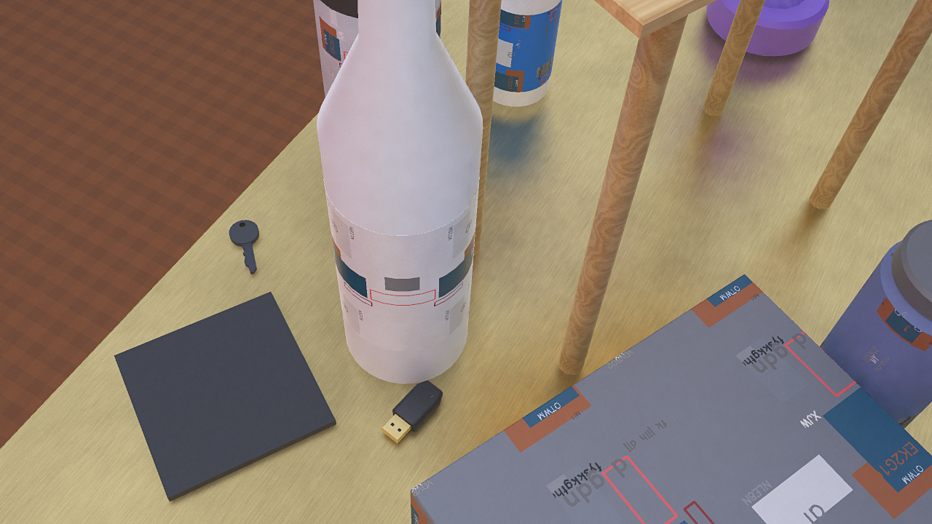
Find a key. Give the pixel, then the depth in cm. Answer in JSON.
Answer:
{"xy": [245, 240], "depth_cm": 60.4}

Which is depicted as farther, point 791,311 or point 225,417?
point 791,311

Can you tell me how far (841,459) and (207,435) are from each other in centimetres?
34.2

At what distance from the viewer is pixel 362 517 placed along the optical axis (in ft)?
1.66

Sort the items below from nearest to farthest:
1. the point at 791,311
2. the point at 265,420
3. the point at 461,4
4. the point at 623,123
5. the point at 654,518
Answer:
the point at 623,123
the point at 654,518
the point at 265,420
the point at 791,311
the point at 461,4

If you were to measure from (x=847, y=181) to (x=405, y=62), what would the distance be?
0.41 m

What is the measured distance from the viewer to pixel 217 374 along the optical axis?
54.5 centimetres

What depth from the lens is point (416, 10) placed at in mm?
353

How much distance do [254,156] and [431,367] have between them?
1256 millimetres

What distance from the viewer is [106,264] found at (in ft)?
5.13

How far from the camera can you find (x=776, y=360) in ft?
1.63

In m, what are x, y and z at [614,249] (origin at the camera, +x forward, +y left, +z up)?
(0.454, -0.073, 0.006)

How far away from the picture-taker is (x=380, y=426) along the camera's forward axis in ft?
1.76

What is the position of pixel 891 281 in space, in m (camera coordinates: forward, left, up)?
(0.460, -0.213, -0.010)

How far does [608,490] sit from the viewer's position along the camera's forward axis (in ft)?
1.48

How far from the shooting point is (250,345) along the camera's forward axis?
55.7 cm

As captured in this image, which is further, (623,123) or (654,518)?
(654,518)

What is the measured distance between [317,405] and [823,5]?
49.3 cm
